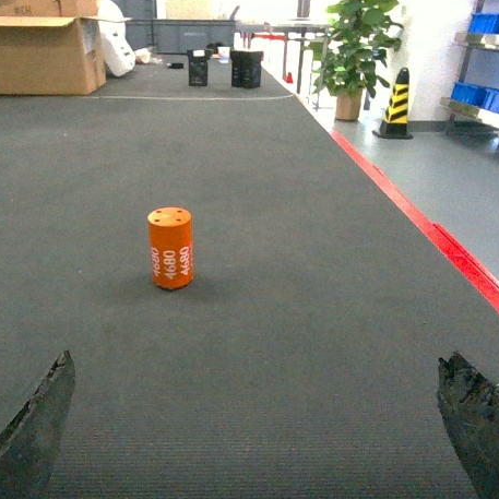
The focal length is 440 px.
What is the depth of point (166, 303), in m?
0.45
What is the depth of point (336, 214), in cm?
65.1
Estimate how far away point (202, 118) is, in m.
1.21
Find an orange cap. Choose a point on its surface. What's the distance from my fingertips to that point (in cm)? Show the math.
Where the fingertips would meet: at (250, 345), depth ≈ 10.1 cm
Orange cap: at (169, 223), depth ≈ 43.4 cm
Ahead = object depth - fingertip depth = 43.4 - 10.1 = 33.3 cm
Right of the fingertips ≈ -5.0 cm
Down from the fingertips ≈ -4.6 cm
Distance = √(ahead² + right² + down²) = √(33.3² + (-5.0)² + (-4.6)²) = 34.0 cm
